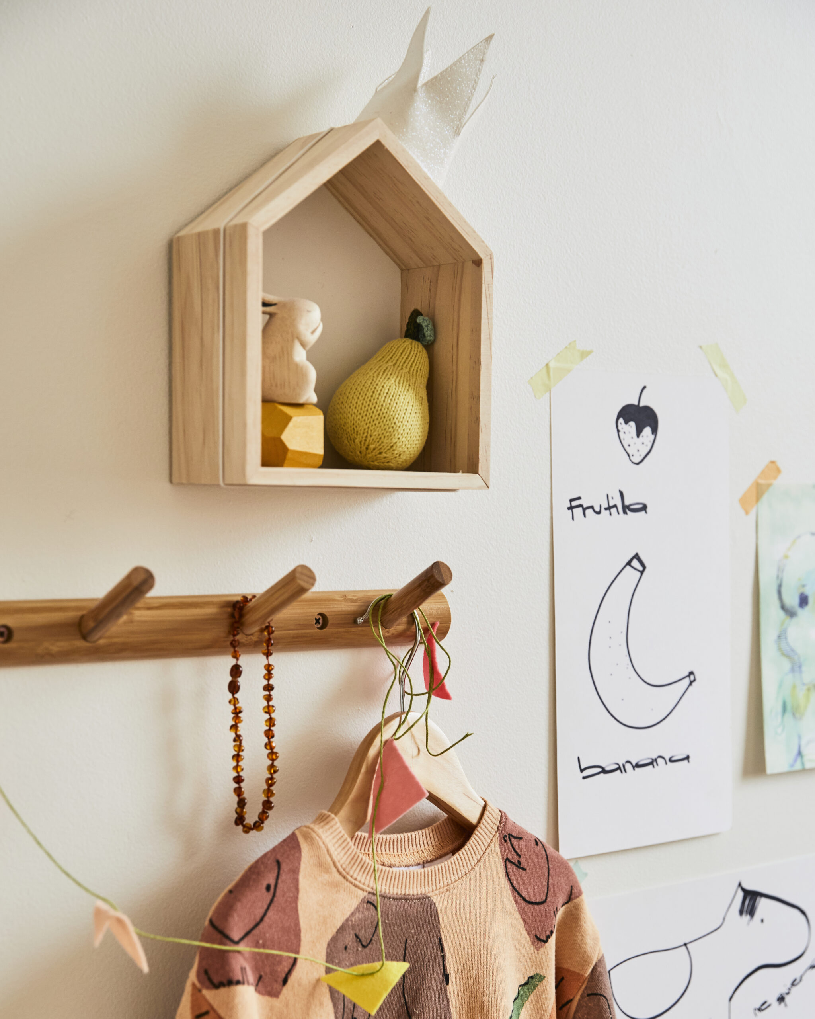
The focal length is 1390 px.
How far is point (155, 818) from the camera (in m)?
0.898
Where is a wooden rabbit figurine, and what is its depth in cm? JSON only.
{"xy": [289, 350], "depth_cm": 86.8}
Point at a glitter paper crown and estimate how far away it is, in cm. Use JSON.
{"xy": [430, 103], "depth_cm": 90.2}
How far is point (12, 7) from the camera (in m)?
0.842
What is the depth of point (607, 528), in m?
1.073
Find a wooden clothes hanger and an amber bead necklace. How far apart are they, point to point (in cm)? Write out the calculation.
Wooden clothes hanger: pixel (425, 770), depth ≈ 95.8 cm
Amber bead necklace: pixel (236, 725), depth ≈ 89.9 cm
Gap in the image plane ≈ 12.9 cm
Depth gap = 95.8 - 89.9 = 5.9 cm
Straight-line distance = sqrt(gap in the image plane^2 + depth gap^2) = sqrt(12.9^2 + 5.9^2) = 14.2 cm
